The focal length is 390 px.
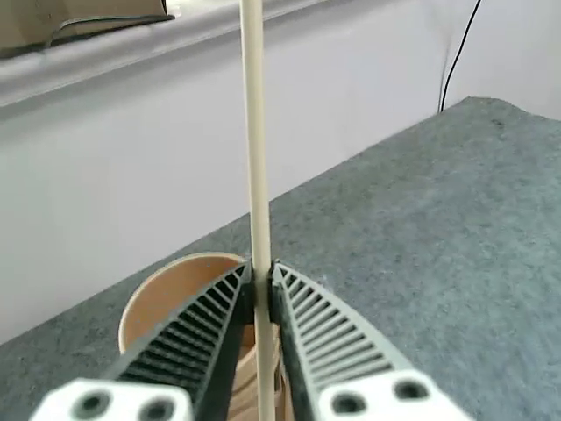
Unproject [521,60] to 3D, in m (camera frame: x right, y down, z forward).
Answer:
(0.463, -0.287, 0.763)

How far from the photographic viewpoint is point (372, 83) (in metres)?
0.581

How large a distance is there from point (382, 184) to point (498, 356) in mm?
276

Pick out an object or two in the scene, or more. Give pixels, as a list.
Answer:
- wooden chopstick (252, 132)

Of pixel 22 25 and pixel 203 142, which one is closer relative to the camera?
pixel 22 25

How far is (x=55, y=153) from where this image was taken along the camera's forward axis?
386mm

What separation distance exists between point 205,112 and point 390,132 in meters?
0.329

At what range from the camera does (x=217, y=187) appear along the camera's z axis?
0.508 m

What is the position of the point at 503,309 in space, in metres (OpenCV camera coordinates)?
(0.204, 0.090, 0.364)

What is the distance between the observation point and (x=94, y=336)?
42.4cm

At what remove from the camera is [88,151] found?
0.402m

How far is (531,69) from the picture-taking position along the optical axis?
2.620 feet

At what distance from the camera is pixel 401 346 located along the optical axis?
1.156 ft

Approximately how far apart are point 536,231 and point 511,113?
0.965ft

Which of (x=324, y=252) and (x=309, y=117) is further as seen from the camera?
(x=309, y=117)

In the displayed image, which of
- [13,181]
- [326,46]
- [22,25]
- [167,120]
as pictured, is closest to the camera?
[22,25]

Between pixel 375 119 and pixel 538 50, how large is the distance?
17.00 inches

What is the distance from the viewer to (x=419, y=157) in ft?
1.941
